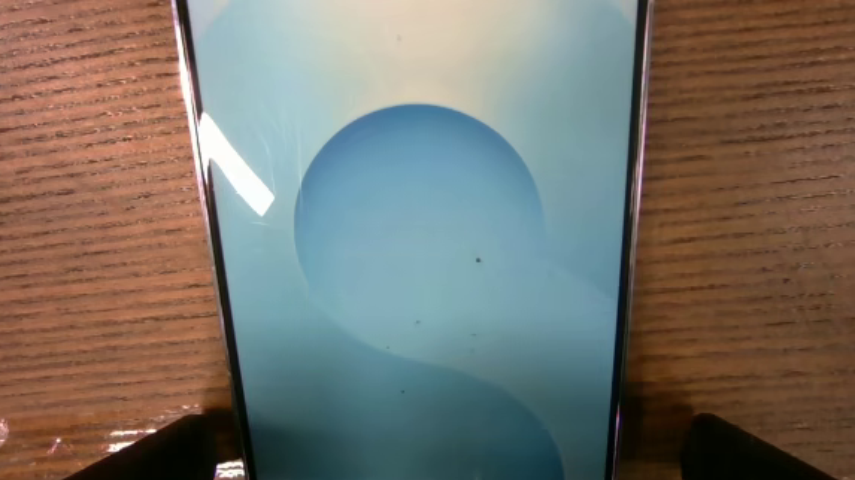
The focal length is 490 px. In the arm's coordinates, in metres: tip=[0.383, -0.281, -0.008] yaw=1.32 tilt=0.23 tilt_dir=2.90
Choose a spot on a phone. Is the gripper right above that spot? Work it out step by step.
Phone: pixel (417, 127)
Where the gripper would land: (447, 440)
Gap right in the image ≈ -0.006 m
Gap up in the image ≈ 0.059 m
Image right, in the arm's axes = (cos(yaw), sin(yaw)) = (cos(1.32), sin(1.32)) = (0.248, 0.969)
Image up, in the arm's axes = (-sin(yaw), cos(yaw)) = (-0.969, 0.248)
Move = gap right × image right + gap up × image up = -0.006 × (0.248, 0.969) + 0.059 × (-0.969, 0.248) = (-0.059, 0.009) m
Goal = tip + move = (0.383, -0.281) + (-0.059, 0.009) = (0.324, -0.272) m
Distance to move = √((-0.059)² + 0.009²) = 0.060 m
Lined up (within 0.02 m)? 0.060 ≥ 0.02, so no
